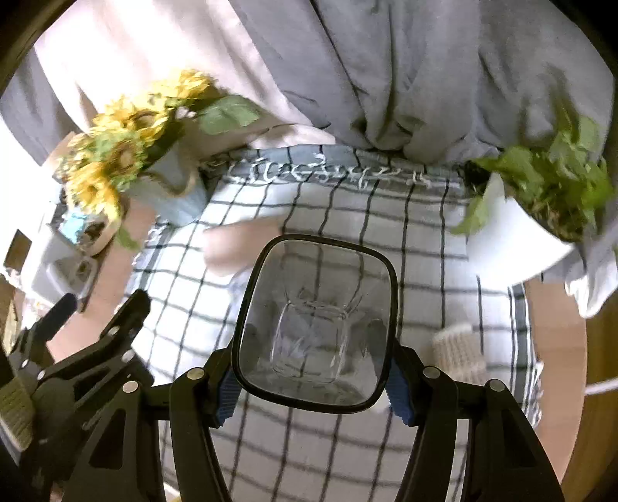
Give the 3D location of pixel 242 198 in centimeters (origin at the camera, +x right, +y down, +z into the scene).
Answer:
(-13.0, -12.4, 41.7)

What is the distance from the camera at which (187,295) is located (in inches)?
13.23

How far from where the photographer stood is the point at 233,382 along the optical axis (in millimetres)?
81

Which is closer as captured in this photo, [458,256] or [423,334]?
[423,334]

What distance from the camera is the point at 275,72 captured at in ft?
1.034

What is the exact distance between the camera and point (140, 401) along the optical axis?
2.11 inches

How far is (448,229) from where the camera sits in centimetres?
33.0

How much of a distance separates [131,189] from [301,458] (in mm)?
439

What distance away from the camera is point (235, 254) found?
11.64 inches

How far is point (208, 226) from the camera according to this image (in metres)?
0.397

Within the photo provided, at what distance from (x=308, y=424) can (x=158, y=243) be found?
41.2cm

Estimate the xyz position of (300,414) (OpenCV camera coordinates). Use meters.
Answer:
(-0.014, 0.178, 0.242)

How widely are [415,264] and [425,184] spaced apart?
157 millimetres

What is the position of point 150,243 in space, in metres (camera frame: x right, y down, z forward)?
(-0.334, -0.043, 0.404)

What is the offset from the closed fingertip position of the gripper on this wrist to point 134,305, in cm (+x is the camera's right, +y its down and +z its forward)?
(-11.6, -1.0, -0.9)

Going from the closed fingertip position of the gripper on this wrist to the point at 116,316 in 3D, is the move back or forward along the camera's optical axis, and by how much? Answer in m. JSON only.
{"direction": "back", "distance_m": 0.023}

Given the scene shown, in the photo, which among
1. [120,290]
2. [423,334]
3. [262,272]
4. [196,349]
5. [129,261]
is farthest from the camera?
[129,261]

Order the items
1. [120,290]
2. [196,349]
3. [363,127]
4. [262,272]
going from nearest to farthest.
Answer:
[262,272], [196,349], [363,127], [120,290]

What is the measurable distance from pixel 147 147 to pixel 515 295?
21.14 inches

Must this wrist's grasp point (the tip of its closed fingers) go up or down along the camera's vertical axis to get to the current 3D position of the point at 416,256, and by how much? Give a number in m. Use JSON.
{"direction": "up", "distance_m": 0.048}

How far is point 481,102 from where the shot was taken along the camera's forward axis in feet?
0.774

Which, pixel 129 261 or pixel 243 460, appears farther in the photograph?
pixel 129 261

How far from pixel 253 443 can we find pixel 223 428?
4.4cm

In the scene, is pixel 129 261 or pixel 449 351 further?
pixel 129 261

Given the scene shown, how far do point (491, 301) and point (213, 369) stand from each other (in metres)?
0.351

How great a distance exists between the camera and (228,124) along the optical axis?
0.284 meters

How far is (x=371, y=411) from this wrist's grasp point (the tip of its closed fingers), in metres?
0.184
